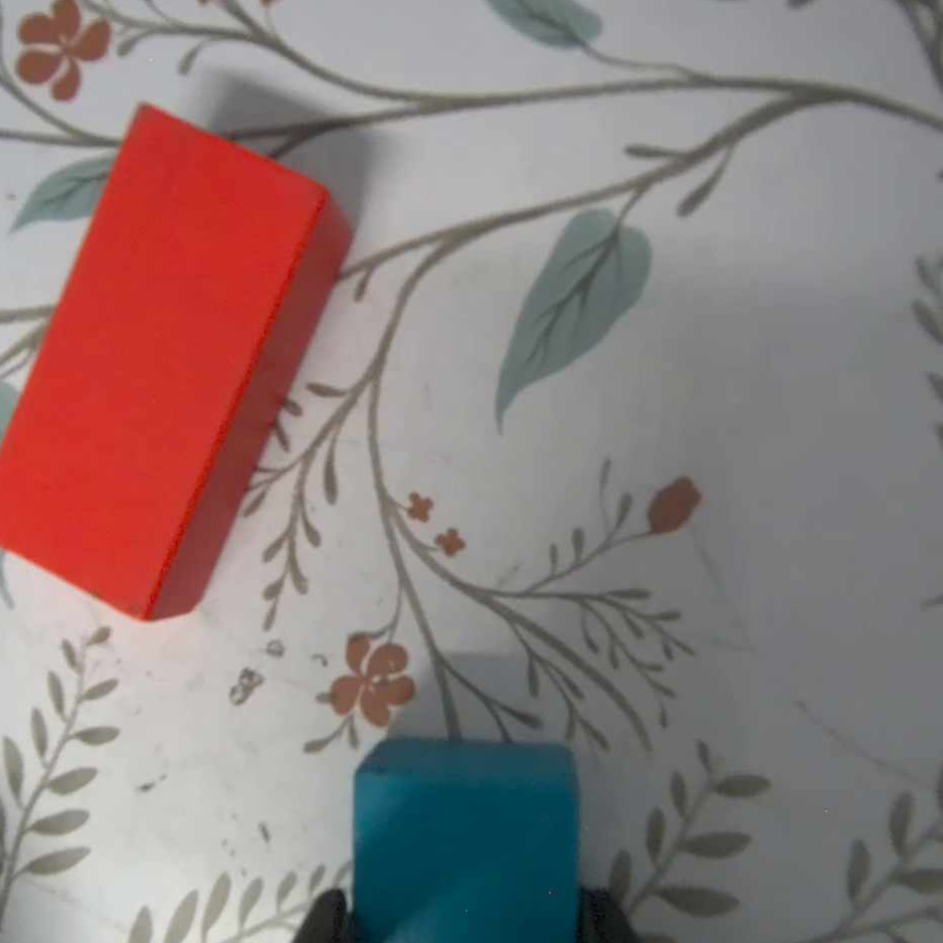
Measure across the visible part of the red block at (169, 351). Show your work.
Real span ≈ 5.9 cm
Edges: (71, 584), (254, 153)
Span in the image = √((254 - 71)² + (584 - 153)²) = 468 px
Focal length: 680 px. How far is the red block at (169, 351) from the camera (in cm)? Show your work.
Distance from the camera = focal length × real span / span in the image = 680 × 5.9 / 468 = 8.6 cm
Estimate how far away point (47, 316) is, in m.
0.108
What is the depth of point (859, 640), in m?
0.095
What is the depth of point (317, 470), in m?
0.103
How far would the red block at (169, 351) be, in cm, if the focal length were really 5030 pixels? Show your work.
Distance from the camera = focal length × real span / span in the image = 5030 × 5.9 / 468 = 63.4 cm
